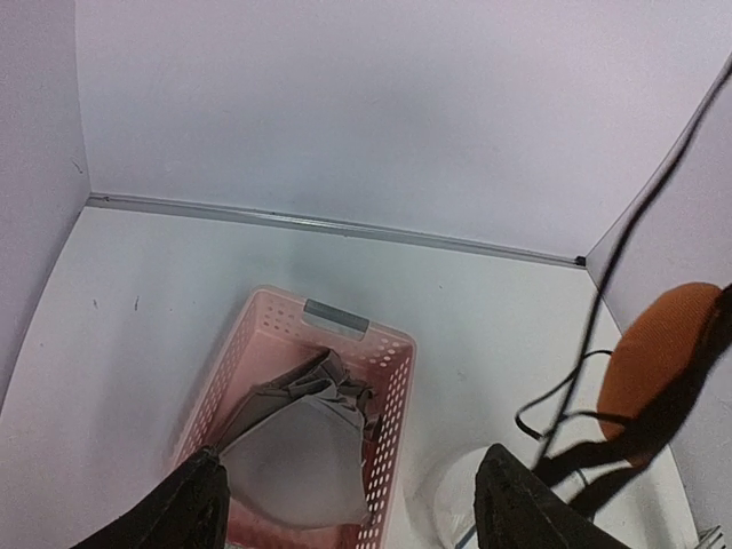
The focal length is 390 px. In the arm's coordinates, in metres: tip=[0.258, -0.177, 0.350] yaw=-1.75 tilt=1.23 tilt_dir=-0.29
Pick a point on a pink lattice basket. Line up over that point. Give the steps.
Pink lattice basket: pixel (280, 331)
Where the gripper would land: (252, 538)
Error right in the image ≈ 0.004 m
Error up in the image ≈ 0.262 m
Image right, in the arm's axes = (cos(yaw), sin(yaw)) = (cos(-1.75), sin(-1.75)) = (-0.178, -0.984)
Image up, in the arm's axes = (-sin(yaw), cos(yaw)) = (0.984, -0.178)
Move = error right × image right + error up × image up = 0.004 × (-0.178, -0.984) + 0.262 × (0.984, -0.178) = (0.257, -0.051) m
Target = tip + move = (0.258, -0.177) + (0.257, -0.051) = (0.515, -0.228) m
Length of the move = √(0.257² + (-0.051)²) = 0.262 m
Already lined up (within 0.02 m)? 0.262 ≥ 0.02, so no
